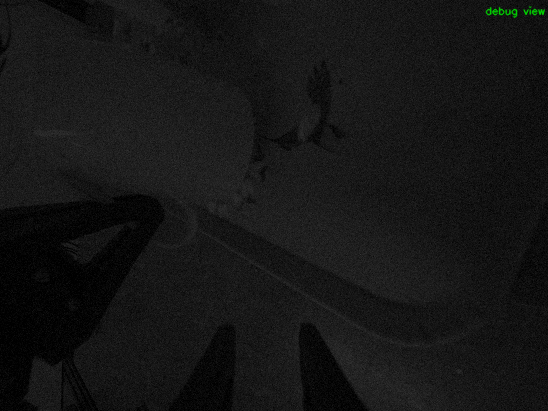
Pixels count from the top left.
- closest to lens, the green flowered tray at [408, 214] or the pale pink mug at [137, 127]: the pale pink mug
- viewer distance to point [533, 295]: 11cm
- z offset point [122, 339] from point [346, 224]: 21cm
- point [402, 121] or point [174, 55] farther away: point [174, 55]
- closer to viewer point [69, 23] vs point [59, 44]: point [59, 44]
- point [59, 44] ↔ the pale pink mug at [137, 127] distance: 4cm
